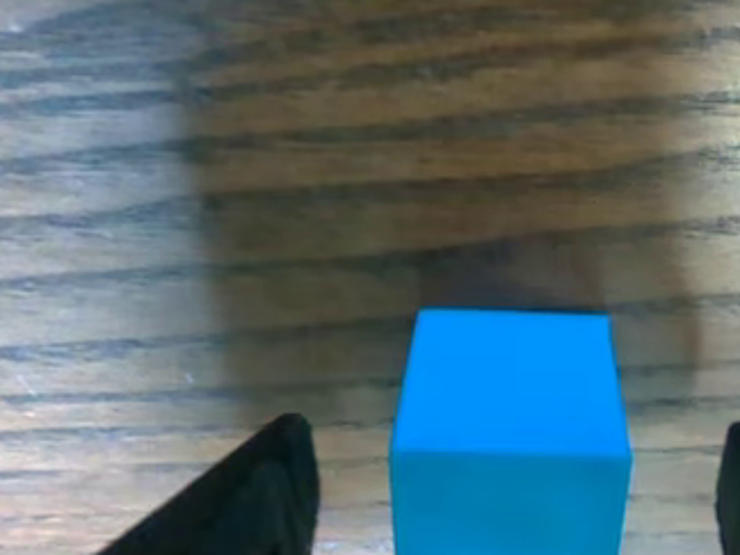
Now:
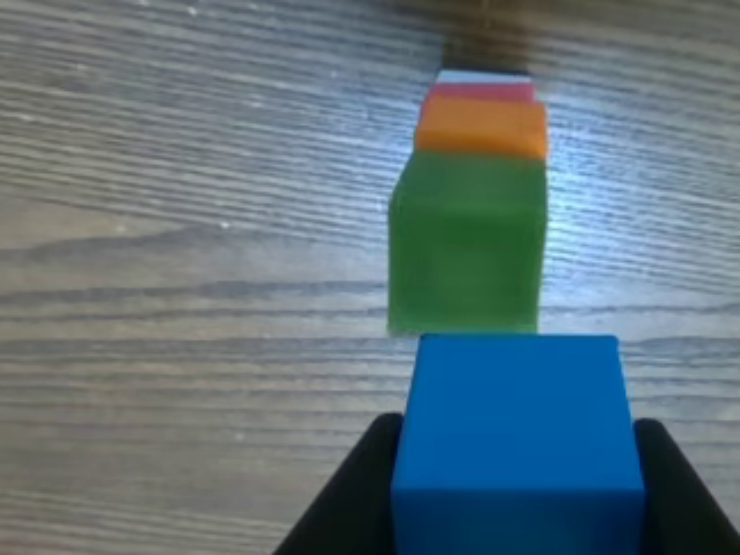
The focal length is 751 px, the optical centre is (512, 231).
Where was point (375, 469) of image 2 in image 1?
on the gripper
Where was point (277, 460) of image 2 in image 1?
out of view
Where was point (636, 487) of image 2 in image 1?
on the gripper
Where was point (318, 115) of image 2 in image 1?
out of view
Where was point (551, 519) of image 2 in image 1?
on the gripper
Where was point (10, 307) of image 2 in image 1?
out of view
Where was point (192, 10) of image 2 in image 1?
out of view
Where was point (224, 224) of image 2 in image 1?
out of view
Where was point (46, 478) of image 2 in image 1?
out of view
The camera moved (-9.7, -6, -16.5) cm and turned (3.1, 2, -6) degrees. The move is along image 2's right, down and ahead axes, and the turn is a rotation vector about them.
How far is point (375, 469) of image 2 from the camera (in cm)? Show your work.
Same point in image 1: it moves with the camera, so can't triangulate
Depth ≈ 7.9 cm
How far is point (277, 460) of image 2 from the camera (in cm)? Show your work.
Same point in image 1: out of view, so can't triangulate
Depth ≈ 27.1 cm
